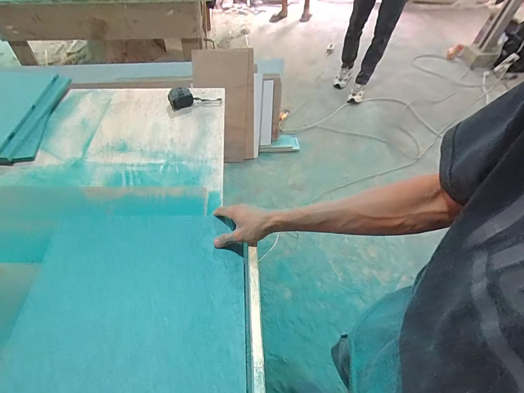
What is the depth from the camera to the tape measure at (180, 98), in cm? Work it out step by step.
Edge pixels: (168, 101), (192, 94)
Physical size across the view ~ 7.7 cm
Apparent size = sqrt((192 - 168)**2 + (101 - 94)**2) = 25 px
Focal length ~ 290 px
Distance = focal length * physical size / apparent size = 290 * 7.7 / 25 = 89.3 cm
